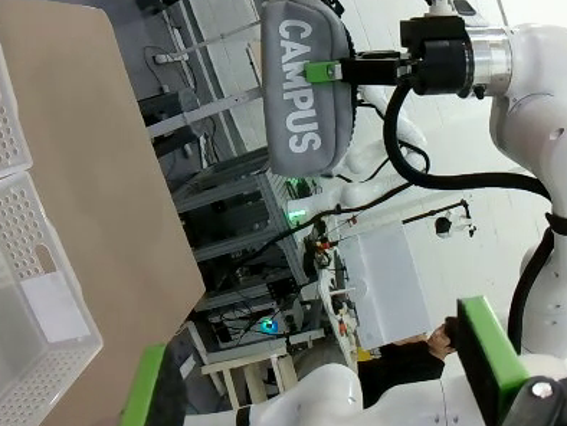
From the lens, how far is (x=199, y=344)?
9.257 feet

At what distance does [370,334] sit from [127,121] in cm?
208.8

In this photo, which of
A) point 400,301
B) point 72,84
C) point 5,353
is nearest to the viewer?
point 5,353

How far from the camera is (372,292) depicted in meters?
2.644

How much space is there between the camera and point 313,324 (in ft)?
9.173

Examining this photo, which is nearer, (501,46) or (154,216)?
(501,46)

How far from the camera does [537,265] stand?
596mm

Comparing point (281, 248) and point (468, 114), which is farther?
point (468, 114)

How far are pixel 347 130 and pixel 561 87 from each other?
0.264 m

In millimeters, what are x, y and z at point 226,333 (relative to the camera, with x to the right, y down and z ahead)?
(-325, 686, 2925)

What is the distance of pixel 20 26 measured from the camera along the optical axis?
2.151 ft

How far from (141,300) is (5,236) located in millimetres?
310

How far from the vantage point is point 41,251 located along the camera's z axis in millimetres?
532

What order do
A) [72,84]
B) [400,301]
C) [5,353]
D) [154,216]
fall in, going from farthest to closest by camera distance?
[400,301] > [154,216] > [72,84] > [5,353]

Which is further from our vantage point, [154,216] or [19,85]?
[154,216]

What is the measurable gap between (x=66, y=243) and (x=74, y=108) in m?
0.227

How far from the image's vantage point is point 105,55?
892mm

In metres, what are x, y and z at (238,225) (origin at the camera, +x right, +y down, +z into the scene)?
(-0.246, 0.067, 2.837)

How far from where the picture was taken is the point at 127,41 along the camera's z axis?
299.0cm

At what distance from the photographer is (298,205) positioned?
2.676 m

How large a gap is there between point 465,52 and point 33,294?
21.74 inches

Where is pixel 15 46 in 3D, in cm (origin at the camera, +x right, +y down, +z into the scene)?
(-37.4, -22.4, 63.3)

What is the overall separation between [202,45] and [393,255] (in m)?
2.138
